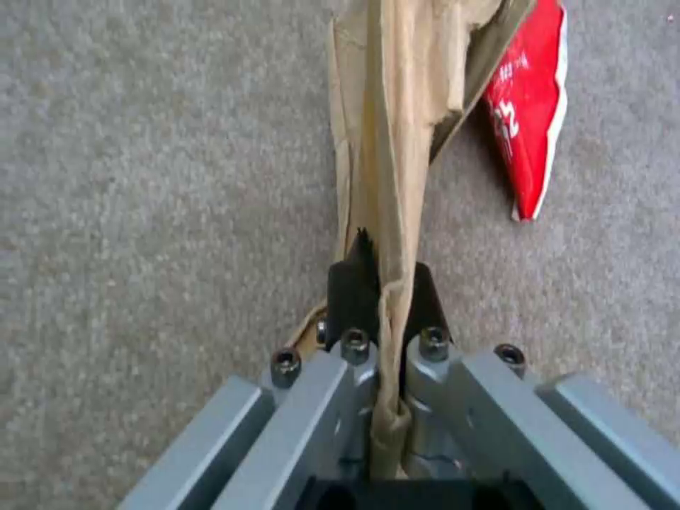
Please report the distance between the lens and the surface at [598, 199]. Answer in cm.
22.6 centimeters or so.

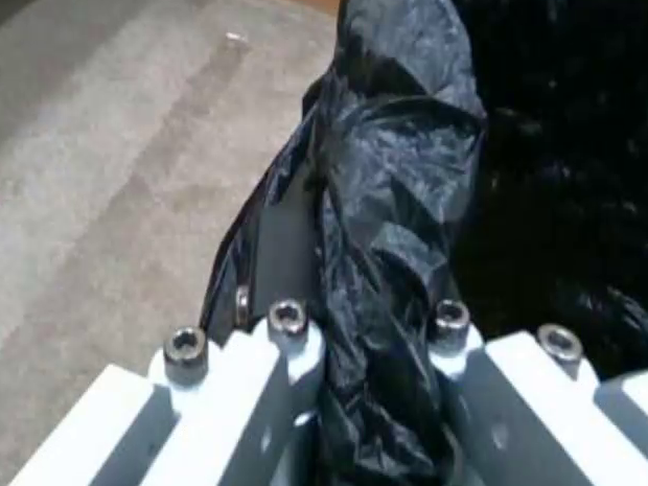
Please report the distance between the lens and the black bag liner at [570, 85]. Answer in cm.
18.7 centimeters or so.

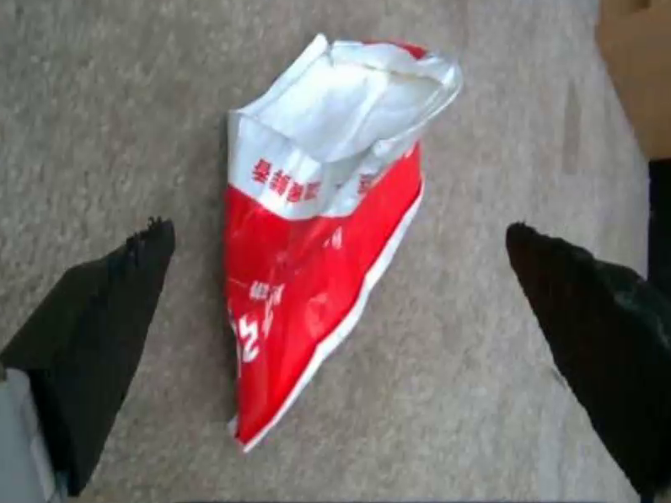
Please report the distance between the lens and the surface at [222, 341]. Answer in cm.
17.6 centimeters or so.

